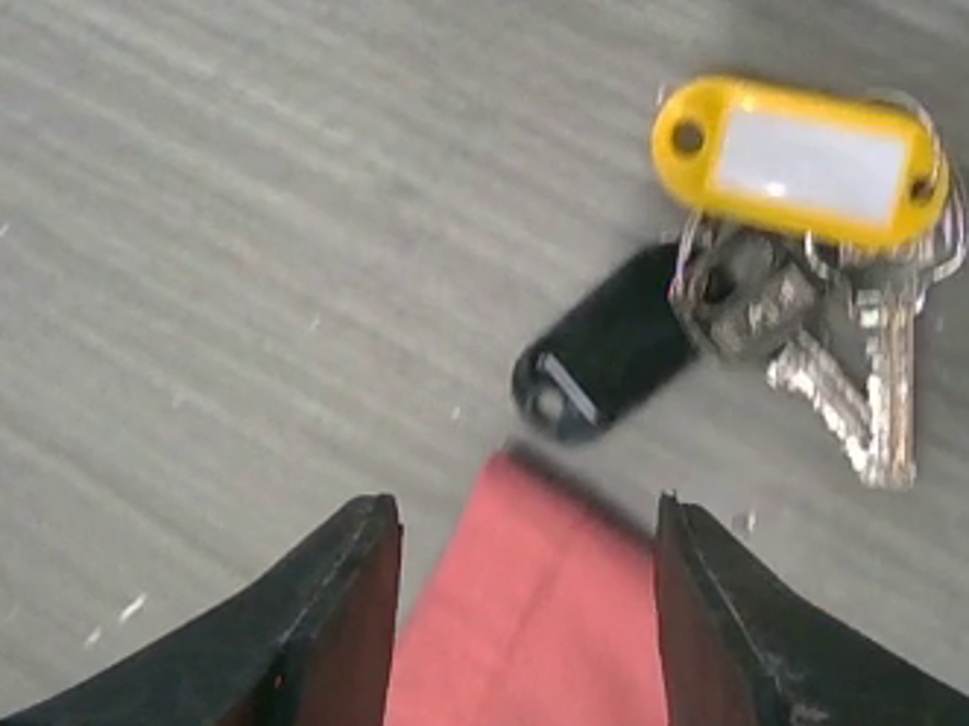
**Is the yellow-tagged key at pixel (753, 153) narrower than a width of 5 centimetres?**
Yes

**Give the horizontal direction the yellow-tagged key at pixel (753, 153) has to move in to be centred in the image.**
Left

